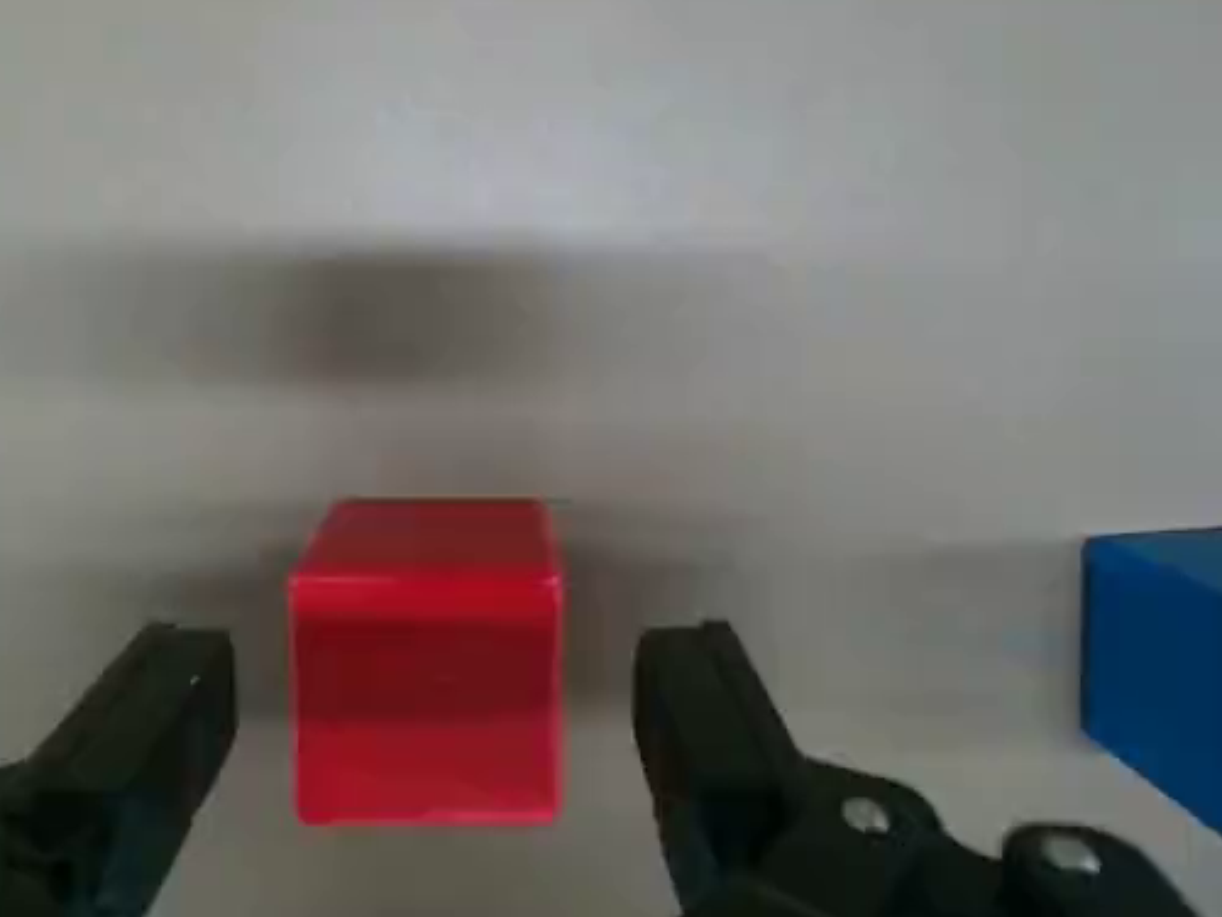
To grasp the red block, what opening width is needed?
~4.9cm

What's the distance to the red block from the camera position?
~17.0cm

